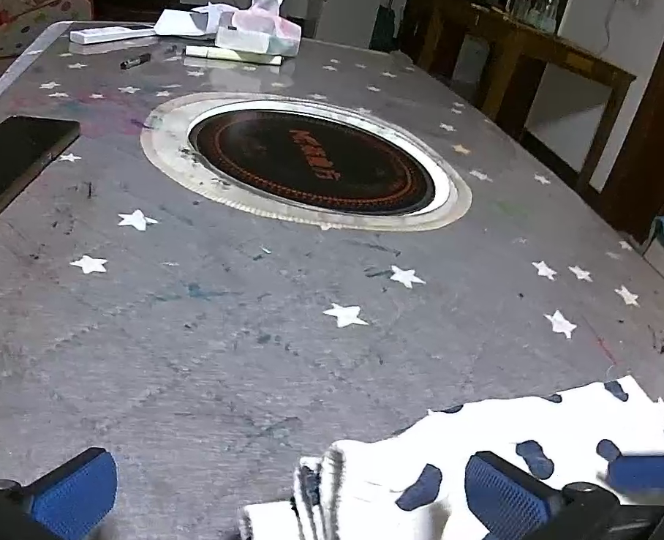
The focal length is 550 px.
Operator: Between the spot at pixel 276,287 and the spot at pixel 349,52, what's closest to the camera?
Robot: The spot at pixel 276,287
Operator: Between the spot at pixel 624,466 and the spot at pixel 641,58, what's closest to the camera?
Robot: The spot at pixel 624,466
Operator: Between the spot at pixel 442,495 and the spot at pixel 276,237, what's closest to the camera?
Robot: The spot at pixel 442,495
